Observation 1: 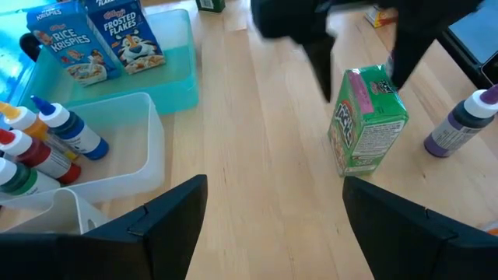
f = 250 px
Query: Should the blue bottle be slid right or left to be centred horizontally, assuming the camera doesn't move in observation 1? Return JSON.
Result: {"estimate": "right"}
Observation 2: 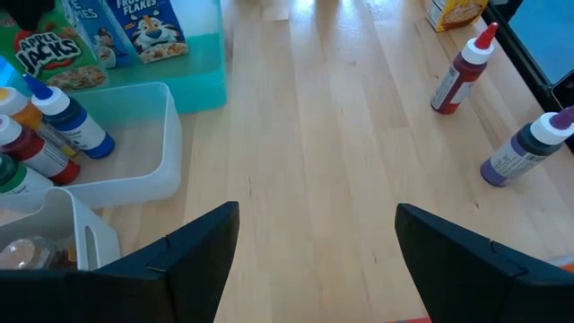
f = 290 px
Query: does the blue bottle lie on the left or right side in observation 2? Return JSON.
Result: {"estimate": "left"}
